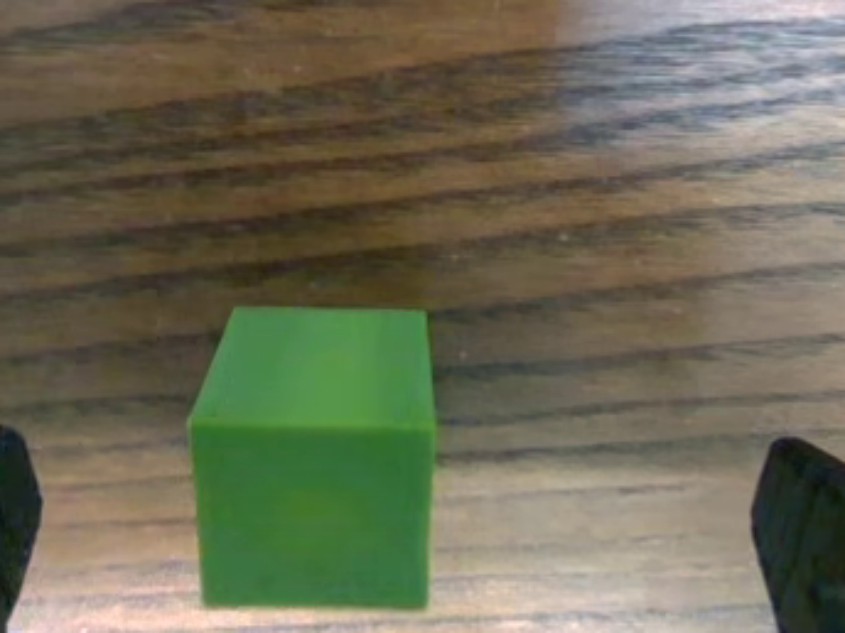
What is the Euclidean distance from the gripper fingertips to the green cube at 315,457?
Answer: 0.019 m.
